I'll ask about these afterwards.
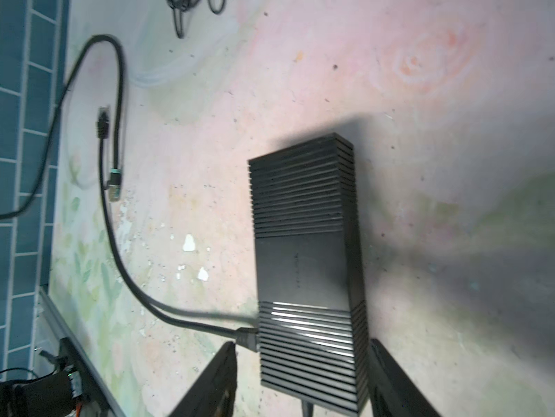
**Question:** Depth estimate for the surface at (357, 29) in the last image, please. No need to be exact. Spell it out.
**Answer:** one hundred forty-eight millimetres

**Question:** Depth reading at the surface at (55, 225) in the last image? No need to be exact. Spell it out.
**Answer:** five hundred forty-two millimetres

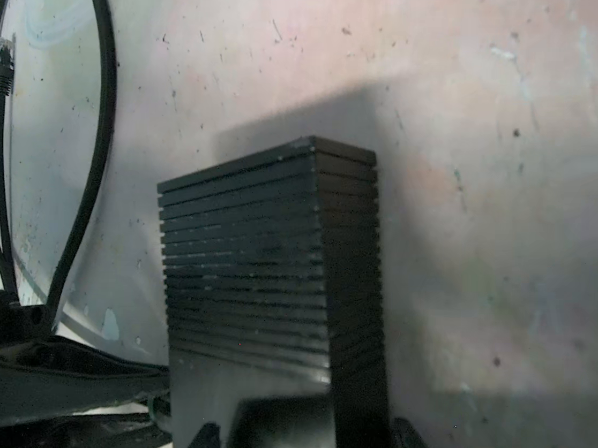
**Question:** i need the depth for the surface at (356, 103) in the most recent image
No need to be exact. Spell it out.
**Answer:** one hundred five millimetres

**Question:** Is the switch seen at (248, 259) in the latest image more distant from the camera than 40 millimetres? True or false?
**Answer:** true

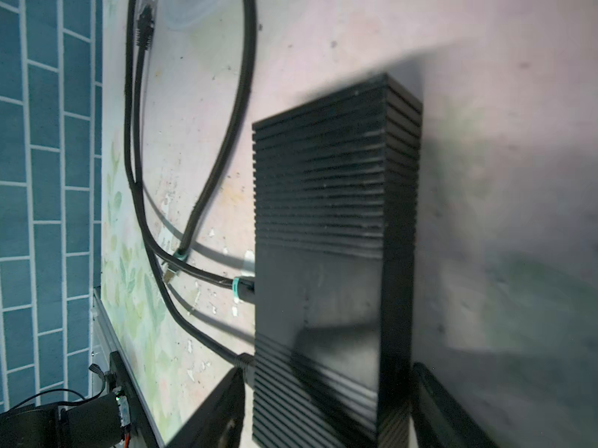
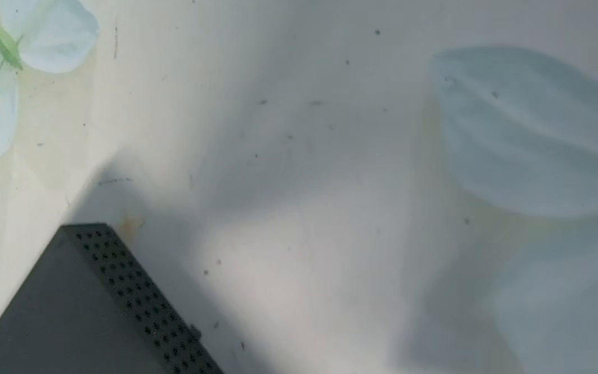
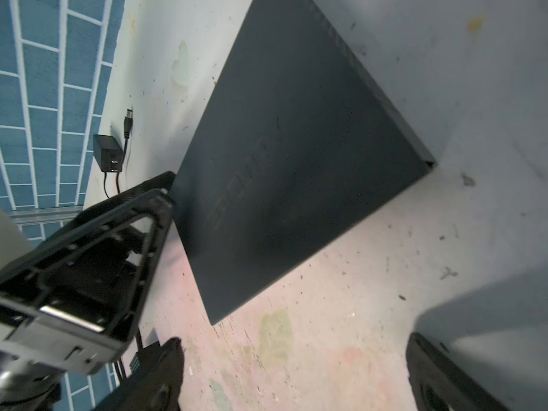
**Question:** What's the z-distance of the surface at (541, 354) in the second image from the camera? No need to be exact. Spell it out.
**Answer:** seventy-six millimetres

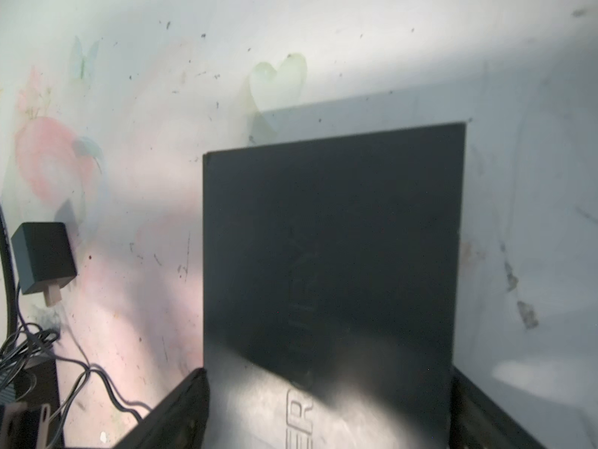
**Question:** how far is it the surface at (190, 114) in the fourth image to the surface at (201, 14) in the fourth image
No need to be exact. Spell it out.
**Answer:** thirty-four millimetres

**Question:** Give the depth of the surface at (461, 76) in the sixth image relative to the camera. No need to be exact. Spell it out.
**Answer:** eighty-eight millimetres

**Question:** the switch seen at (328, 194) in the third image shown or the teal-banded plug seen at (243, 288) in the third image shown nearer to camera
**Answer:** the switch

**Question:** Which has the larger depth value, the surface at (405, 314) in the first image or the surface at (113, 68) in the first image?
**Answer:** the surface at (113, 68) in the first image

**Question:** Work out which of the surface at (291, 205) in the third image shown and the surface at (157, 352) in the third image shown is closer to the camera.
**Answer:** the surface at (291, 205) in the third image shown

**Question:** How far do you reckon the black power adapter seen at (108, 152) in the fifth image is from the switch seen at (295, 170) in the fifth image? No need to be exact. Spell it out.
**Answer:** three hundred fifty-five millimetres

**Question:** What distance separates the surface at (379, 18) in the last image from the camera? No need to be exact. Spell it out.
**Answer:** one hundred two millimetres

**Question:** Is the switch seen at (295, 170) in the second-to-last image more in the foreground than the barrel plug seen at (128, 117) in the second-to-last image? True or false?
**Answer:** true

